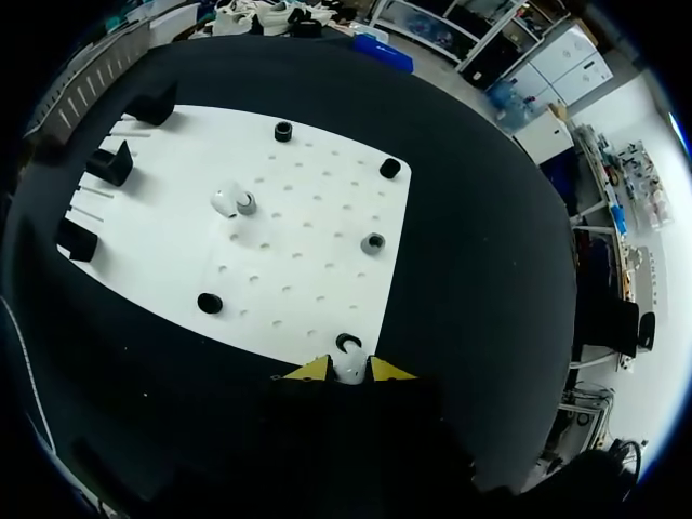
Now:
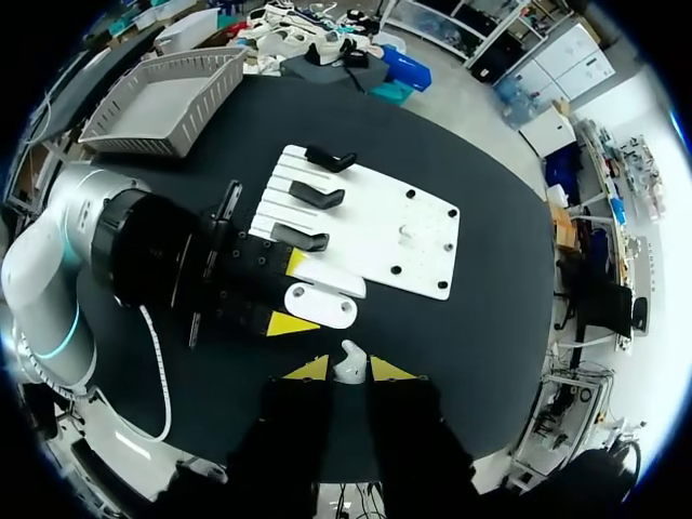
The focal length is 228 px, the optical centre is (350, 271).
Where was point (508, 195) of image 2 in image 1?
[511, 168]
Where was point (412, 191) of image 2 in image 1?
[285, 129]
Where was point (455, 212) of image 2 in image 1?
[398, 167]
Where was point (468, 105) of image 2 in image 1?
hidden
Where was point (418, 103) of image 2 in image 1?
hidden
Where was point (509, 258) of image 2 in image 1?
[520, 276]
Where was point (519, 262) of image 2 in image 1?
[535, 282]
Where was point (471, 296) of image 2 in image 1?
[436, 364]
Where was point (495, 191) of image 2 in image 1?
[489, 158]
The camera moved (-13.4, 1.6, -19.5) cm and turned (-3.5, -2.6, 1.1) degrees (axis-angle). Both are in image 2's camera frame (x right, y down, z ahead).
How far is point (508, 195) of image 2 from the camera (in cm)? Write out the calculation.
In image 1: (511, 168)
Lens distortion: too large to triangulate
Depth by eye ≈ 40.6 cm
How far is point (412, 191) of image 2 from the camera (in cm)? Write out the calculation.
In image 1: (285, 129)
Lens distortion: too large to triangulate
Depth by eye ≈ 32.0 cm
